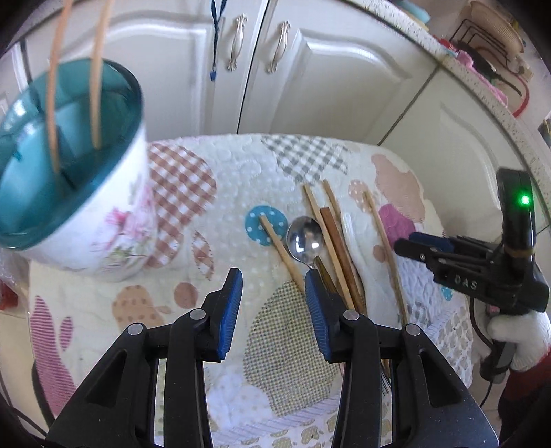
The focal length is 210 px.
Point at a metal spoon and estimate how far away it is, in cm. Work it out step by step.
Location: (305, 237)
Opposite edges: (296, 259), (313, 219)
Size in pixels = sqrt((313 - 296)^2 + (259 - 219)^2) = 43 px
Actual size ≈ 4.0 cm
Depth = focal length * actual size / size in pixels = 210 * 4.0 / 43 = 19.5 cm
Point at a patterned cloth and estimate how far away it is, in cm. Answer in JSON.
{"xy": [272, 394], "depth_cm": 13.2}
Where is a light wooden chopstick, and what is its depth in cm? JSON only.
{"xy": [295, 274], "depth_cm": 18.5}
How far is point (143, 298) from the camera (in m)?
0.143
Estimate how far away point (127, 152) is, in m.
0.073
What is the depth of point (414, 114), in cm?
43.5
